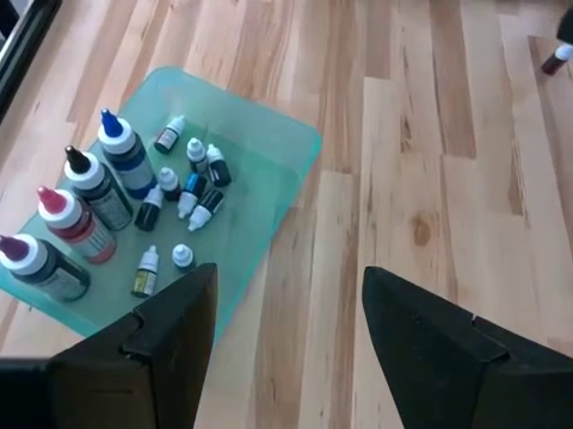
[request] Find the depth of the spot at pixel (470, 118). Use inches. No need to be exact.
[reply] Approx. 19 inches
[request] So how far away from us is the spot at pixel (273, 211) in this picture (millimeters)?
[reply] Approx. 403 millimeters
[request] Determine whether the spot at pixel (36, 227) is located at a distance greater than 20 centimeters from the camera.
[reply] Yes
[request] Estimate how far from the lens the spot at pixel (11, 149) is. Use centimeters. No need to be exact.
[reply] Approx. 40 centimeters
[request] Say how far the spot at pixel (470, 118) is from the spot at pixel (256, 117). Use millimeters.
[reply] Approx. 272 millimeters
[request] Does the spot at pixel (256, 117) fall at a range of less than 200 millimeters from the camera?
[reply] No
